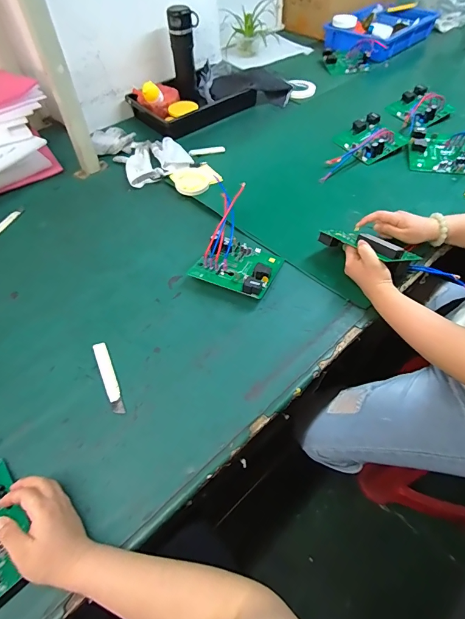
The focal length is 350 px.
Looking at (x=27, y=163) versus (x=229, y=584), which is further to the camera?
(x=27, y=163)

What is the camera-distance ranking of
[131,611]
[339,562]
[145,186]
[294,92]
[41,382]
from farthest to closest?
[294,92] → [339,562] → [145,186] → [41,382] → [131,611]

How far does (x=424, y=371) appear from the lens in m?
0.766

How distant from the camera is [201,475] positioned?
49.9cm

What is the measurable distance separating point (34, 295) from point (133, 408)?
348mm

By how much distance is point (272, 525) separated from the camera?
1.001 metres

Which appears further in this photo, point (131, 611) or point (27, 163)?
point (27, 163)

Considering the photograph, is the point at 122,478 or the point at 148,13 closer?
the point at 122,478

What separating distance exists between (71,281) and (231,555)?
79.4 cm

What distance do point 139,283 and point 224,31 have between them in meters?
1.300

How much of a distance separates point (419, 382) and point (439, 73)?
154.9cm

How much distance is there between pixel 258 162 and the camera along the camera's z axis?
38.05 inches

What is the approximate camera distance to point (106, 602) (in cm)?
37.2

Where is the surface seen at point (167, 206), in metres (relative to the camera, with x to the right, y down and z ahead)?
(-0.161, -0.253, 0.869)

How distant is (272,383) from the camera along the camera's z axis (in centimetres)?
57.4

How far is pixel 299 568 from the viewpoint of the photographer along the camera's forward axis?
3.319ft

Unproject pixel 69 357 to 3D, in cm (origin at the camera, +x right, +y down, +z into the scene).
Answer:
(-28.6, 8.4, 62.2)

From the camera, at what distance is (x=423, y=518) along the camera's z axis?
41.49 inches

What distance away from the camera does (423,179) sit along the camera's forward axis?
0.885 meters

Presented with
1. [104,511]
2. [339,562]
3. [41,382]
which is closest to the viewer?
[104,511]

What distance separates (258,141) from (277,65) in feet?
1.962

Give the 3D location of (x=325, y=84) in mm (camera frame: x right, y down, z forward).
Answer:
(331, -798, 1252)

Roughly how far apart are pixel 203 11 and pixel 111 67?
38.4cm
